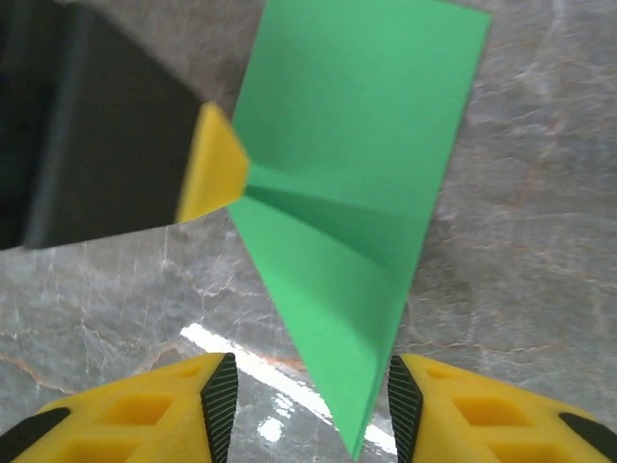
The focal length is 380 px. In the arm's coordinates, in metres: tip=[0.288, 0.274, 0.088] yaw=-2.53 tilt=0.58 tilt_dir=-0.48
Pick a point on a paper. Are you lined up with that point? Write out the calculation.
Paper: at (348, 290)
Where the gripper would land: (361, 319)
Gap right in the image ≈ -0.006 m
Gap up in the image ≈ 0.013 m
Image right, in the arm's axes = (cos(yaw), sin(yaw)) = (cos(-2.53), sin(-2.53)) = (-0.819, -0.574)
Image up, in the arm's axes = (-sin(yaw), cos(yaw)) = (0.574, -0.819)
Move = gap right · image right + gap up · image up = -0.006 · (-0.819, -0.574) + 0.013 · (0.574, -0.819) = (0.012, -0.007) m
Target = tip + move = (0.288, 0.274) + (0.012, -0.007) = (0.300, 0.267) m
Distance to move = √(0.012² + (-0.007)²) = 0.014 m
Lined up (within 0.02 m)? 0.014 < 0.02, so yes
